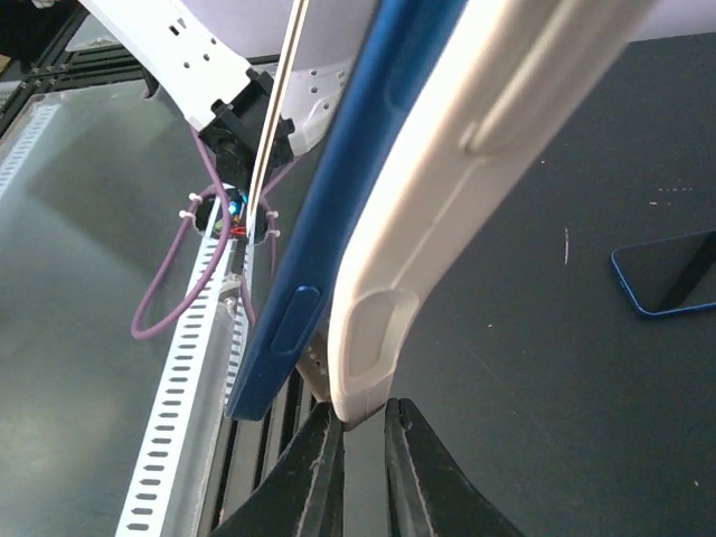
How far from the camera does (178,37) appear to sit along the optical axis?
0.350 meters

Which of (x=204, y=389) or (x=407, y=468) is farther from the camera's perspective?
(x=204, y=389)

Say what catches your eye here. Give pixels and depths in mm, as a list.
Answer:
- spare phone (671, 274): 382 mm

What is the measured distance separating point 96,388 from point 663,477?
48.9 centimetres

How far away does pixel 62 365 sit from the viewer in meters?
0.448

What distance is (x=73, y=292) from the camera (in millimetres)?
498

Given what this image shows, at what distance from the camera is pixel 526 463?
0.329 meters

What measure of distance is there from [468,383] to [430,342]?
0.158ft

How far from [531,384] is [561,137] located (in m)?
0.299

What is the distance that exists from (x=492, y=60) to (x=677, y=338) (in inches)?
16.20

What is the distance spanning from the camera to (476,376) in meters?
0.371

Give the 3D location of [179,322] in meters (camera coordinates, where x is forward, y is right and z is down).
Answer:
(0.450, -0.179, 0.055)

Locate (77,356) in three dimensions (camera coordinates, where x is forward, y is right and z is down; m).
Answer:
(0.450, -0.286, 0.090)

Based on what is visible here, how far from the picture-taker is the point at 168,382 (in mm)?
416

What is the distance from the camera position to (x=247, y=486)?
1.166ft

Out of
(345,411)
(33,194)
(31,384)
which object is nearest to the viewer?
(345,411)

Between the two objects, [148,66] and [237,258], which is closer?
[148,66]

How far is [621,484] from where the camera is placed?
1.020 feet
